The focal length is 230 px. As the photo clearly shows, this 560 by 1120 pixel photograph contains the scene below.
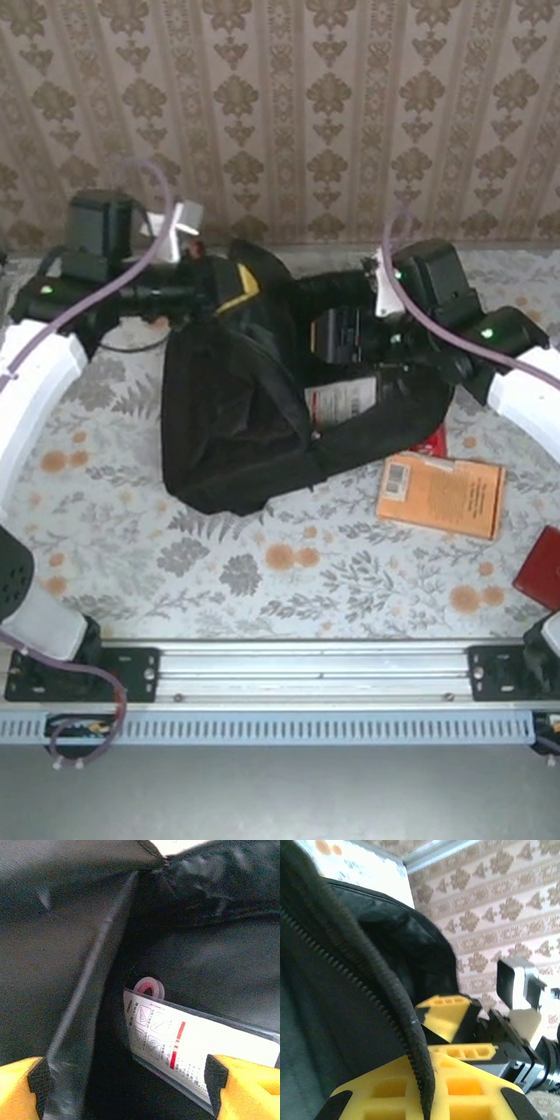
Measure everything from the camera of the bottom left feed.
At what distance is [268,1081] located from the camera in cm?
7.4

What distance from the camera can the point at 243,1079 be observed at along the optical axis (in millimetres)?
71

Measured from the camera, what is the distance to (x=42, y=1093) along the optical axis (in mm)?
85

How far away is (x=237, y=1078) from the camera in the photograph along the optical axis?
0.236 feet

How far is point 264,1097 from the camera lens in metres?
0.061

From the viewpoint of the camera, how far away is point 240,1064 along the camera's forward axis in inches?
3.26

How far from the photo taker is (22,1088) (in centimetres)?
6.8

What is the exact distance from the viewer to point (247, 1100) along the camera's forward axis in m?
0.067
